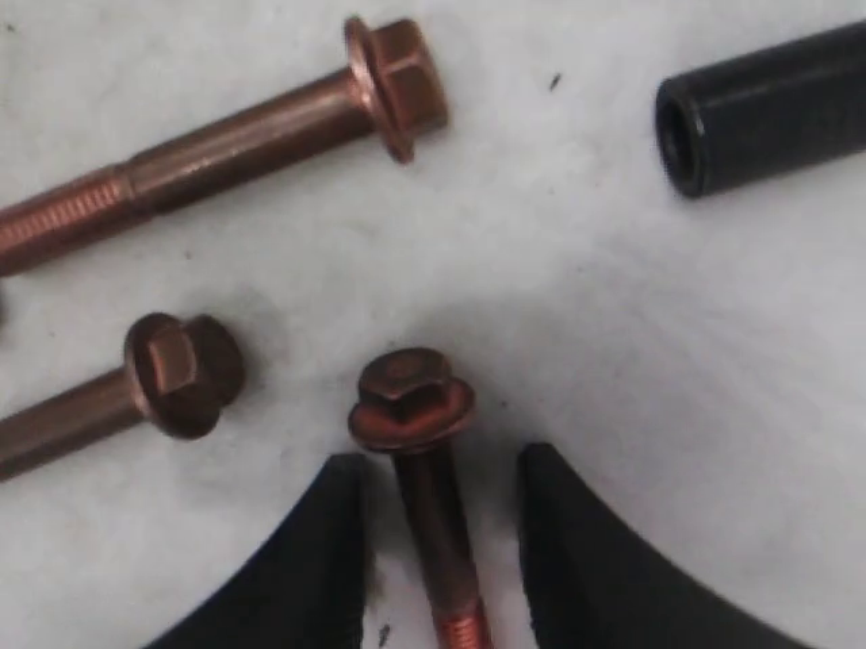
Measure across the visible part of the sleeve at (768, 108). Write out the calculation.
Real size ≈ 1.7 cm
Endpoints: (752, 52), (787, 172)
Size in the image = sqrt((787 - 752)^2 + (172 - 52)^2) = 125 px
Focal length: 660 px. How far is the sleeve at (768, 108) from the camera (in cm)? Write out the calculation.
Depth = focal length * real size / size in the image = 660 * 1.7 / 125 = 9.0 cm
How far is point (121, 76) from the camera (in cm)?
9.4
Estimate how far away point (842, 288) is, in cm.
10.1
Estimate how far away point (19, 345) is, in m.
0.104
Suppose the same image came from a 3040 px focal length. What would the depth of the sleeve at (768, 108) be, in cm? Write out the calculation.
Depth = focal length * real size / size in the image = 3040 * 1.7 / 125 = 41.3 cm
